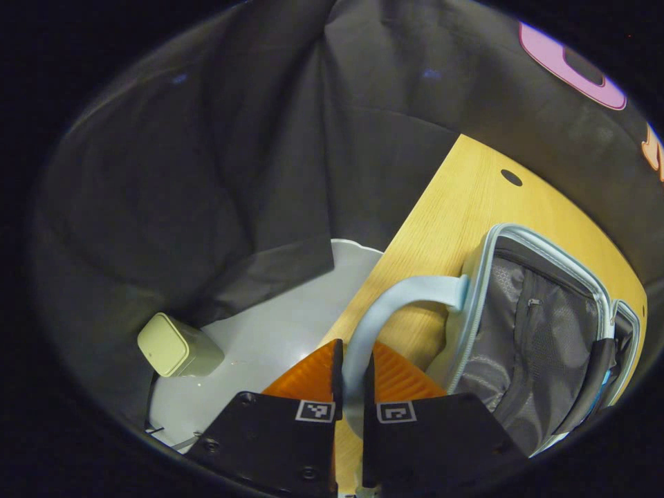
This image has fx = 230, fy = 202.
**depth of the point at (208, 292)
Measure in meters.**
I'd estimate 0.657 m.

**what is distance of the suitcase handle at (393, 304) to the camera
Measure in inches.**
The depth is 5.4 in.

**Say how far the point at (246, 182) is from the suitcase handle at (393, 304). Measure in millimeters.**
About 490 mm, straight-line.

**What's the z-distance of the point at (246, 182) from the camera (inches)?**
Depth: 19.4 in.

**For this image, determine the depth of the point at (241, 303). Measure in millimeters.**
794 mm from the camera.

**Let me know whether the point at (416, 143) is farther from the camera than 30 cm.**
Yes.

